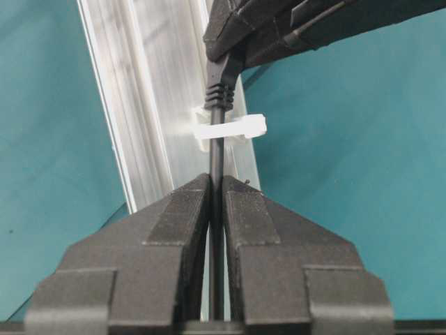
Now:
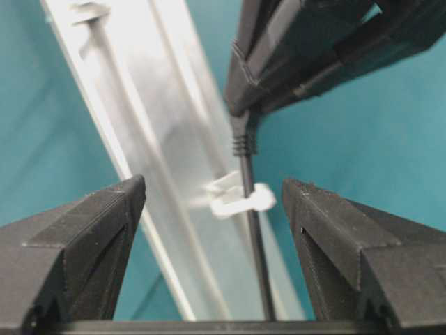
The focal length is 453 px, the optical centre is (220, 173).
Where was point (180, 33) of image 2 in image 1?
out of view
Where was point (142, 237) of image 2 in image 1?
[112, 159]
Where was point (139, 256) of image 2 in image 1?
[102, 179]
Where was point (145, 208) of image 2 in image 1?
[117, 120]
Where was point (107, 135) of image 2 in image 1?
[88, 24]
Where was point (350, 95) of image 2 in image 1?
[385, 57]
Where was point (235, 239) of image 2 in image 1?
hidden
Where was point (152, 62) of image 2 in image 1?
out of view
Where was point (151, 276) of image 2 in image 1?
[111, 205]
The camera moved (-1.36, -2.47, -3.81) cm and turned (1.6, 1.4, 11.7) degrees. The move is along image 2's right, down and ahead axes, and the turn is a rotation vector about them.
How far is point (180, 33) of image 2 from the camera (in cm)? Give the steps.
Same point in image 1: out of view, so can't triangulate
Depth by eye ≈ 23.0 cm
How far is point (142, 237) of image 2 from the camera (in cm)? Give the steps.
Same point in image 1: (112, 159)
Lens distortion: small
Corrected for the turn = (112, 159) rotated by (-1.6, -1.4, -11.7) degrees = (101, 195)
Shift in y = 195 − 237 = -42 px
Pixels from centre = 195 − 173 = 22 px
Depth = (focal length × move down − pixels from centre × move ahead) / shift = (453 × (-2.47) − 22 × (-3.81)) / (-42) = (-1118.91 − (-83.82)) / (-42) = -1035.09 / (-42) = 24.6 cm
